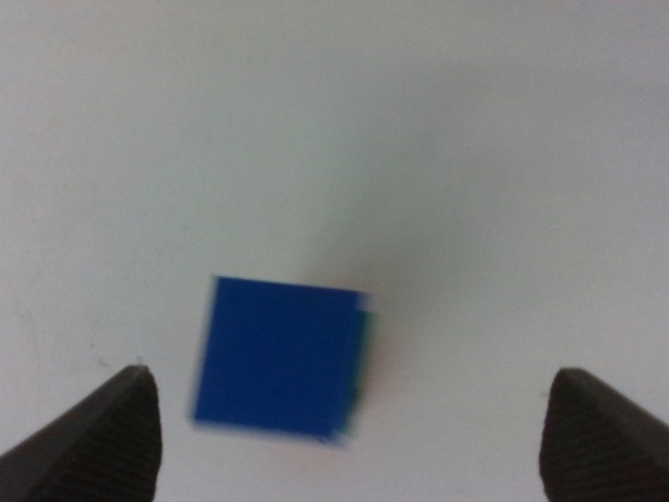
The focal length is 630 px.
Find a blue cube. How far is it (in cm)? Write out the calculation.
Location: (280, 354)
Edges: (271, 433), (293, 285)
Size in the image = √((293 − 271)² + (433 − 285)²) = 150 px
Physical size ≈ 5.1 cm
Depth = focal length × physical size / size in the image = 630 × 5.1 / 150 = 21.4 cm
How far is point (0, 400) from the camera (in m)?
0.36
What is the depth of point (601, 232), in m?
0.36
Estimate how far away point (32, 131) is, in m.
0.39
